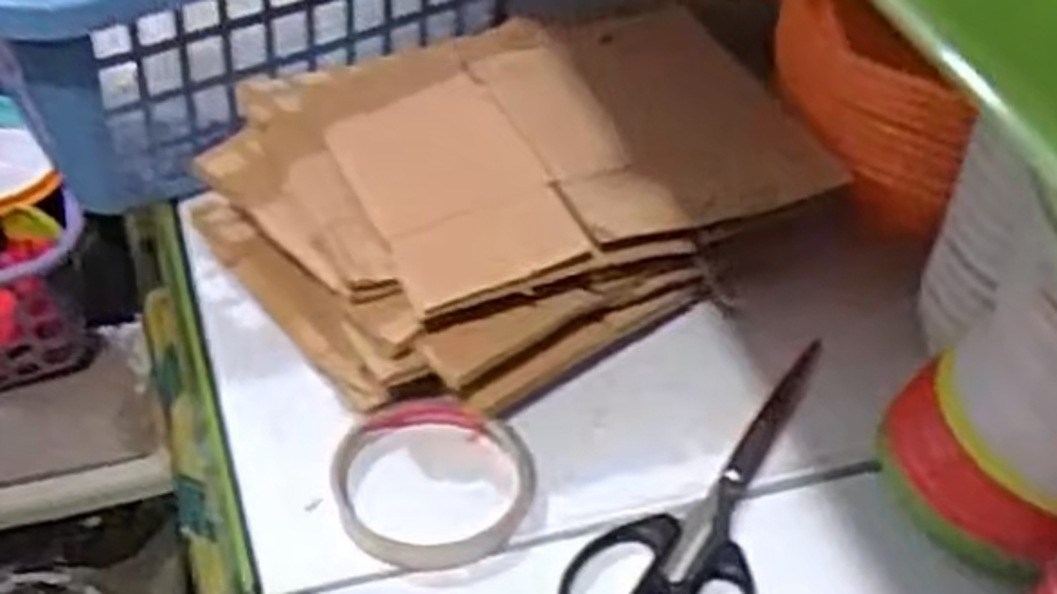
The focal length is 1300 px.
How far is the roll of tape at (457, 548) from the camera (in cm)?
54.5
